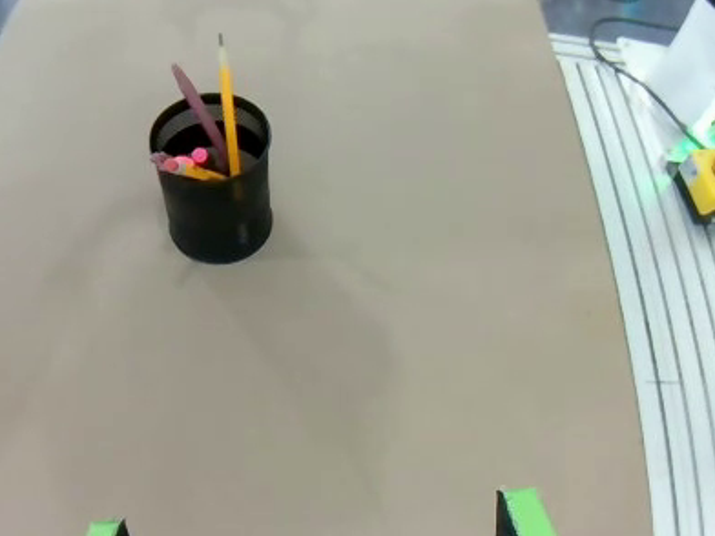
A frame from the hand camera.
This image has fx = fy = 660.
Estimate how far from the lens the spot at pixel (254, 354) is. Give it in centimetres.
46.1
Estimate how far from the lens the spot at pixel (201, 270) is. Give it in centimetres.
49.3
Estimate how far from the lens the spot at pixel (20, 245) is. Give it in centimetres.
48.9
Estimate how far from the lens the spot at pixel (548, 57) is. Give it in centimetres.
67.1
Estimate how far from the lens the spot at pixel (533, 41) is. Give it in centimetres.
68.3
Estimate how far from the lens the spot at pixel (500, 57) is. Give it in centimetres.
66.0
